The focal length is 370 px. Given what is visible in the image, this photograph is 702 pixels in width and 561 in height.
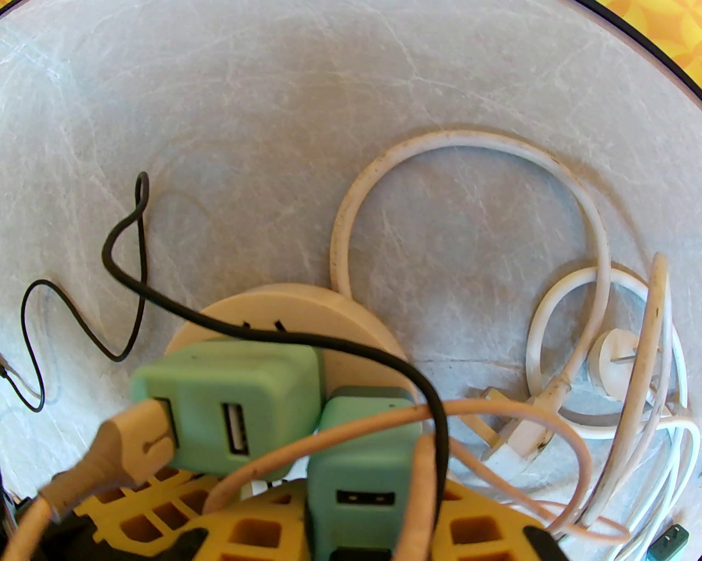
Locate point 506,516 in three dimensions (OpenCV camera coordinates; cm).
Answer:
(3.3, 4.7, 6.5)

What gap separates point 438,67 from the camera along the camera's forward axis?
0.142m

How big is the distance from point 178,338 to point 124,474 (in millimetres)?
66

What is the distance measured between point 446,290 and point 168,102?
0.158 metres

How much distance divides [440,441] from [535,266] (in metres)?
0.109

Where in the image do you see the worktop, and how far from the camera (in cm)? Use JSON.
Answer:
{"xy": [274, 136], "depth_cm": 14.3}

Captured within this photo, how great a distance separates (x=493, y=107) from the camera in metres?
0.145

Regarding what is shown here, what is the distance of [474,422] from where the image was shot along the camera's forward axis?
0.478 feet

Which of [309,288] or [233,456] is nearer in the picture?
[233,456]

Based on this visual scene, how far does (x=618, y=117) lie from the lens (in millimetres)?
146

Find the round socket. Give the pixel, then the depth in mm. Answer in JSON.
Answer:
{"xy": [307, 307], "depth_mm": 114}

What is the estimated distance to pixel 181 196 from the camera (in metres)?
0.144

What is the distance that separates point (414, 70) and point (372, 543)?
0.586ft

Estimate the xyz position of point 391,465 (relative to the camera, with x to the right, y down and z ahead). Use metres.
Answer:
(0.007, 0.033, 0.068)

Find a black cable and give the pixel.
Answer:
[108,256]

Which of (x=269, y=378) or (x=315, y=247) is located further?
(x=315, y=247)

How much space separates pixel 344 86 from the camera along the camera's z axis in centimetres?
14.2

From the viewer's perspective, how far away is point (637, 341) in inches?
5.11

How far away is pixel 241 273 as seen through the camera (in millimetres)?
147
